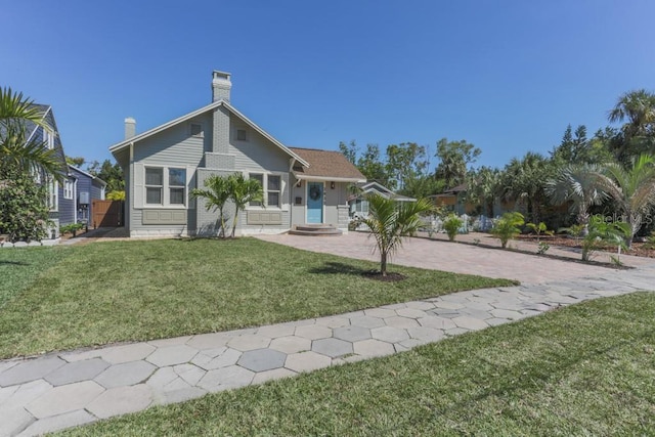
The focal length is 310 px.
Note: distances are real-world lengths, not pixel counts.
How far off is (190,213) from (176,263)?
21.6 feet

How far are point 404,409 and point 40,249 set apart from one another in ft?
35.5

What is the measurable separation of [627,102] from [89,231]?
31.6 meters

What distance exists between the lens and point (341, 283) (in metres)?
5.54

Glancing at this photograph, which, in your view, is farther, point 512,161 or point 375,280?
point 512,161

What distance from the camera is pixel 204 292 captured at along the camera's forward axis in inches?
191

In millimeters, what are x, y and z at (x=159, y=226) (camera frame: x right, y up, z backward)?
(-6855, -333, -12625)

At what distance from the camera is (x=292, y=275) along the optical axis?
20.0 ft

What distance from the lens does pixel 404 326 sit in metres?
3.71

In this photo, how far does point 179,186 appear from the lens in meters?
12.8

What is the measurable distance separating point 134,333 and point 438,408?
3030 mm

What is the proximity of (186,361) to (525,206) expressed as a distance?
23061 mm

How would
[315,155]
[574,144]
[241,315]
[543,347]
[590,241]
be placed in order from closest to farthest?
[543,347], [241,315], [590,241], [315,155], [574,144]

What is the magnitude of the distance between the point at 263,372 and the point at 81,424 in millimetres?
1207

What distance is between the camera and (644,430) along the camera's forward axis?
6.34 ft

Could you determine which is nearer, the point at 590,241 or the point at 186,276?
the point at 186,276

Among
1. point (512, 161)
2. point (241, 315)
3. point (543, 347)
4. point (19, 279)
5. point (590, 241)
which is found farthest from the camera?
point (512, 161)

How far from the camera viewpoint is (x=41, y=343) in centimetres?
297

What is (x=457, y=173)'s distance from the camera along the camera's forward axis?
38.5 metres

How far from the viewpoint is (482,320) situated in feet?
13.0

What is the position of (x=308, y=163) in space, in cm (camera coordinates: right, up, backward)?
(-96, 279, -1565)

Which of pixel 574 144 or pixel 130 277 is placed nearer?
pixel 130 277

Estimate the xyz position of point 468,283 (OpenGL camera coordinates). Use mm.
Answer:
(2610, -1215, -5750)
